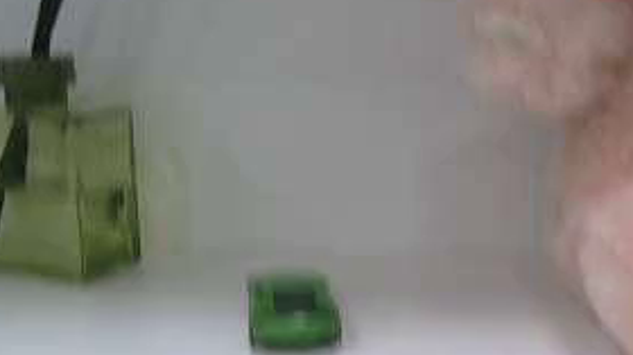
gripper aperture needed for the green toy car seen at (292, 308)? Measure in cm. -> 3.9 cm
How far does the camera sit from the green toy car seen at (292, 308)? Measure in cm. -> 38.0 cm
